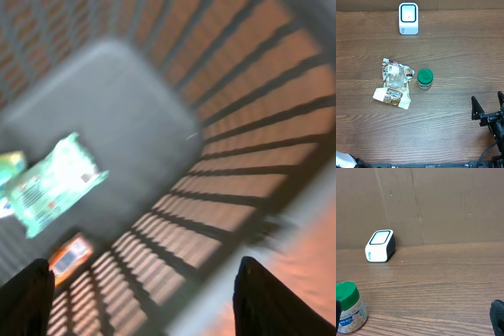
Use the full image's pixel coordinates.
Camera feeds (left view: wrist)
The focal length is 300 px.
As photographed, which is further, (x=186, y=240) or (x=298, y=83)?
(x=298, y=83)

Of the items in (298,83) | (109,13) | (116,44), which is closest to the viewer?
(298,83)

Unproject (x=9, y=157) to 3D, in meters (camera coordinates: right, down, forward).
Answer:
(-0.203, -0.014, 0.364)

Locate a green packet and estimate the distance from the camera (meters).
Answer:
(55,182), 0.364 meters

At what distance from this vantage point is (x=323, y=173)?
0.209 metres

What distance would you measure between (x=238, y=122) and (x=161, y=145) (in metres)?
0.117

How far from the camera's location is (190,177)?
1.320 feet

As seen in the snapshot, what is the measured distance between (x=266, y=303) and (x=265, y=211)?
0.152 meters

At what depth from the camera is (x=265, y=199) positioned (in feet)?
0.752

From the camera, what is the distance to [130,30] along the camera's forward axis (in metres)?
0.416

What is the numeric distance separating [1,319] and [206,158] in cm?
37.4

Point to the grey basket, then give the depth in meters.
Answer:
[267, 121], 0.324 meters

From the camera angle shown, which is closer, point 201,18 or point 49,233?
point 201,18

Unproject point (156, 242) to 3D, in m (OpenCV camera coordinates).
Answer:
(-0.012, 0.074, 0.302)

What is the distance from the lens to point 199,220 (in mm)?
279

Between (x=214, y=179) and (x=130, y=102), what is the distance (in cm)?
17.8

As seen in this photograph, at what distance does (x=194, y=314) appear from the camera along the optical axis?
0.596 feet

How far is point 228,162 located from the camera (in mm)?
348

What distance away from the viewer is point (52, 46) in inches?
14.09

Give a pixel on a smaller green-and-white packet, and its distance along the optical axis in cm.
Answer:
(0, 180), 35.2 cm
